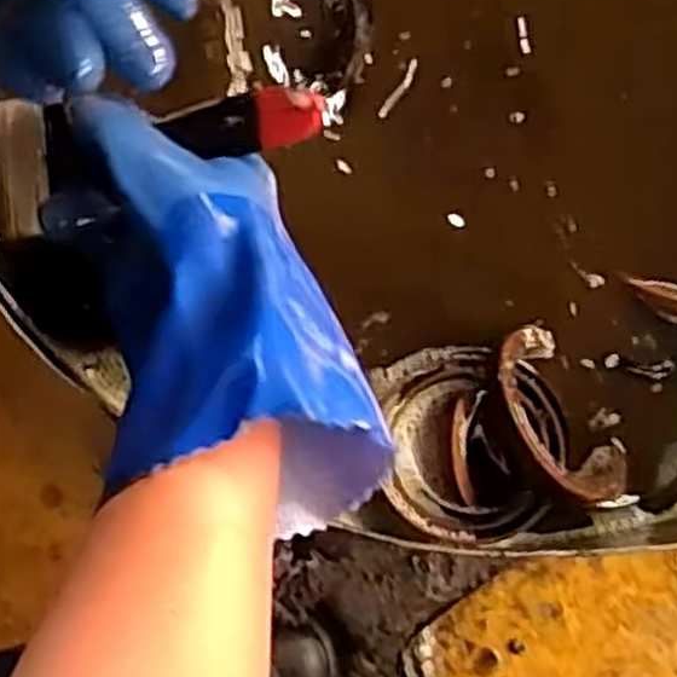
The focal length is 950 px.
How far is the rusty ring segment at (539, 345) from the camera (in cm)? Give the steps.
Edge pixels: (506, 336), (611, 502)
Actual span ≈ 9.3 cm
Apparent span = √((611 - 506)² + (502 - 336)²) = 196 px
Depth = focal length · actual span / apparent span = 950 · 9.3 / 196 = 45.1 cm
